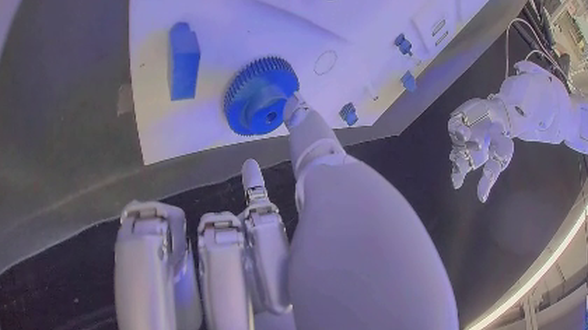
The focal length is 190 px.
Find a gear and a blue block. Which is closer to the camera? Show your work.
Gear: at (262, 94), depth ≈ 12.2 cm
Blue block: at (184, 60), depth ≈ 6.2 cm
Comparison: 6.2 < 12.2
Closer to the camera: blue block
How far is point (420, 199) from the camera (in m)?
1.004
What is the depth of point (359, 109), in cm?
28.6
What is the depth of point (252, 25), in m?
0.093
